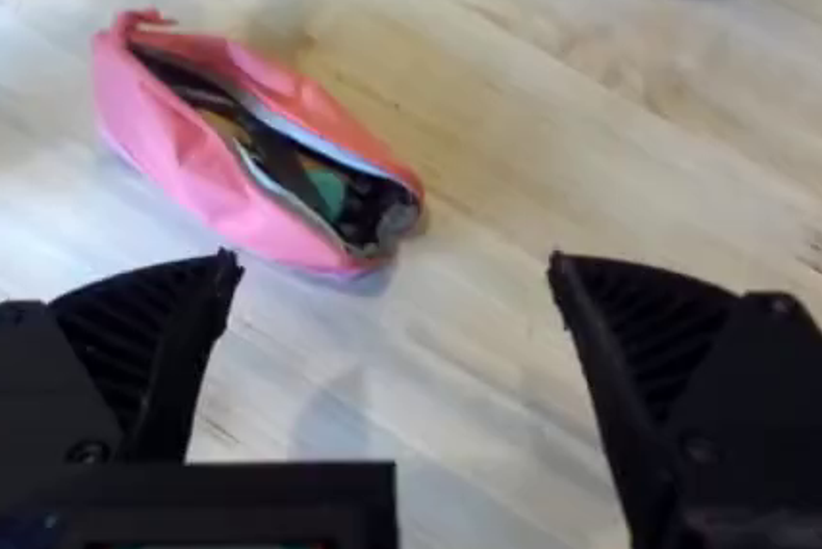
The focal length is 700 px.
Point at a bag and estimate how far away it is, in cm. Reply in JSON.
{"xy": [222, 124], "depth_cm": 40.5}
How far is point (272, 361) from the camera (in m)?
0.45
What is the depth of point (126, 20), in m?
0.41
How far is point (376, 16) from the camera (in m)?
0.52
